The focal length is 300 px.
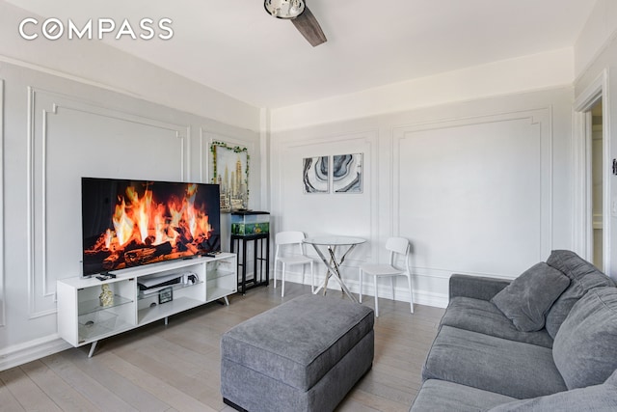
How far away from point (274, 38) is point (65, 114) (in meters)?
1.91

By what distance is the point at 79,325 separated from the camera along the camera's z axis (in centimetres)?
243

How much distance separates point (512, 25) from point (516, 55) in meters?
0.65

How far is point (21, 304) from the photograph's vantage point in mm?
2305

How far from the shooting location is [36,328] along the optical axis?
7.77 feet

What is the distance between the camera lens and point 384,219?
383 centimetres

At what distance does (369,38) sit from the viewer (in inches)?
107

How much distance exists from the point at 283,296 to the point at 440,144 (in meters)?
2.68

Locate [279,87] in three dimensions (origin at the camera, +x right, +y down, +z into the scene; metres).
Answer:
(-0.38, -1.54, 3.88)

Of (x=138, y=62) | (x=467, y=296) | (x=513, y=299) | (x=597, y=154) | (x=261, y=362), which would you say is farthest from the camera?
(x=597, y=154)

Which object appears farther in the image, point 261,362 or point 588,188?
point 588,188

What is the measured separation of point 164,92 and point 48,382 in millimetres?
2773

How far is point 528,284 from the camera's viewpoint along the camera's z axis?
2023 mm

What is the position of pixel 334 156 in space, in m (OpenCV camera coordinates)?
(0.36, -0.69, 4.20)

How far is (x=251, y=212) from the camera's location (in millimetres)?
4082

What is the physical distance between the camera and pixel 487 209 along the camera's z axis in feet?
10.7

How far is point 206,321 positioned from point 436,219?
279 cm

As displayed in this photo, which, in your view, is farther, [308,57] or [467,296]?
[308,57]

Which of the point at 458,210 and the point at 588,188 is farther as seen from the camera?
the point at 458,210

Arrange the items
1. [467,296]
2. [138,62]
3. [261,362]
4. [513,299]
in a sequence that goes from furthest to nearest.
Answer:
1. [138,62]
2. [467,296]
3. [513,299]
4. [261,362]

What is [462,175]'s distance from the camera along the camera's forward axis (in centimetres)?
338

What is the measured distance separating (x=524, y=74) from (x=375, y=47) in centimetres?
159

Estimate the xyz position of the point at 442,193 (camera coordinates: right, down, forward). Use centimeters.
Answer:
(157, -15, 349)
